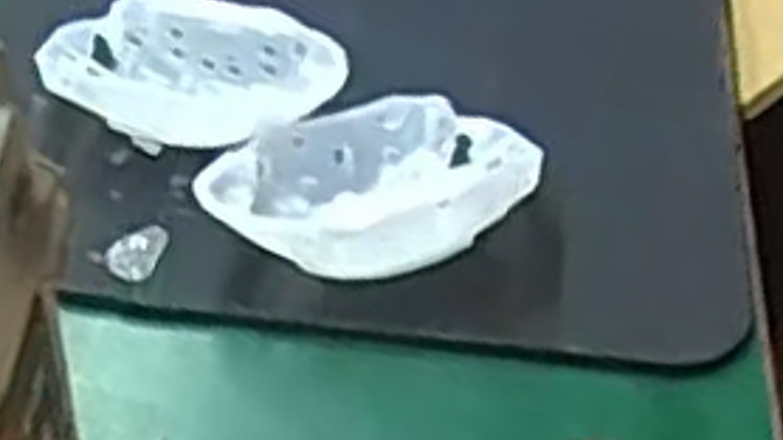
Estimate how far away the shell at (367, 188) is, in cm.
55.3
